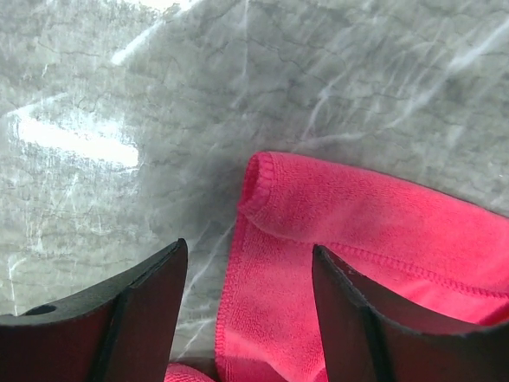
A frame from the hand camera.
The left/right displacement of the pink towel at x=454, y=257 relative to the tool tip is 113 mm right.
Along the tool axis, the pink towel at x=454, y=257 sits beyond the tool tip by 19 mm.
